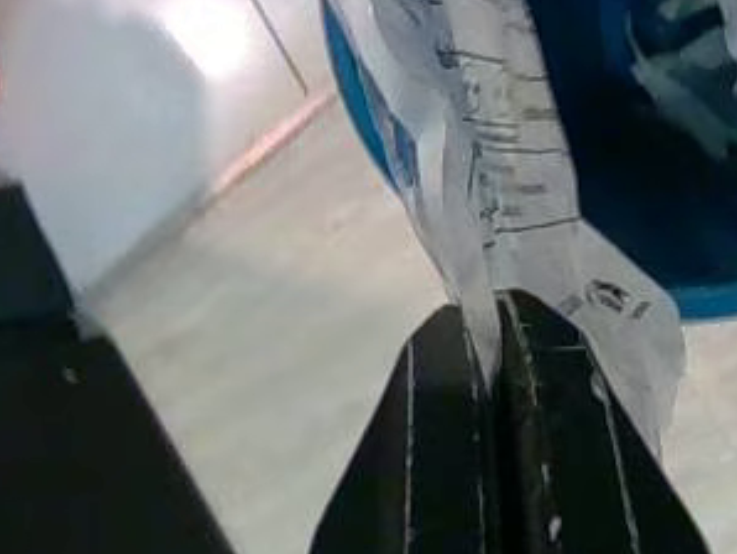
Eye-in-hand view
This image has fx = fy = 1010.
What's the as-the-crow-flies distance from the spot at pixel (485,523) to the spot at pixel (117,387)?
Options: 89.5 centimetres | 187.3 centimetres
89.5 centimetres
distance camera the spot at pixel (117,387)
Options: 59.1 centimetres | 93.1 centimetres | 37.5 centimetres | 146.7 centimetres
93.1 centimetres
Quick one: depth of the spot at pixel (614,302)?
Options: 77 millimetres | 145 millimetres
145 millimetres
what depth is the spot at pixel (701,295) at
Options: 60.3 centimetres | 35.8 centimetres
35.8 centimetres
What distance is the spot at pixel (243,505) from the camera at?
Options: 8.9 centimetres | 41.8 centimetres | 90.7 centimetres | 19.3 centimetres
90.7 centimetres
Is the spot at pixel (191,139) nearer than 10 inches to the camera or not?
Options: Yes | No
No
